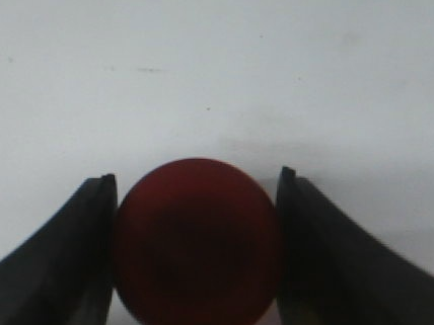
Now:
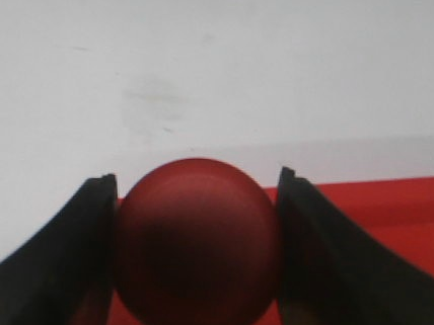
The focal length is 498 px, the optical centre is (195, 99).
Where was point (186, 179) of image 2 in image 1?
moved
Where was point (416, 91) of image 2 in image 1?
out of view
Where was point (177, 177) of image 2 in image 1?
moved
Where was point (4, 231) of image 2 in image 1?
out of view
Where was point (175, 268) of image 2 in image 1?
moved
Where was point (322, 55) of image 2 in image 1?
out of view
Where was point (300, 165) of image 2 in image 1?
out of view
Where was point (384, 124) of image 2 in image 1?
out of view
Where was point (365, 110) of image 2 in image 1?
out of view
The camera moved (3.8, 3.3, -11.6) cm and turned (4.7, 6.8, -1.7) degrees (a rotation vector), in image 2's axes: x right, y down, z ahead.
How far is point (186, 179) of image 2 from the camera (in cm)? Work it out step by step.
Same point in image 1: it moved, so can't triangulate
Estimated depth: about 10.2 cm
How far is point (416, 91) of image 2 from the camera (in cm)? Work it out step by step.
Same point in image 1: out of view, so can't triangulate
Estimated depth: about 31.7 cm
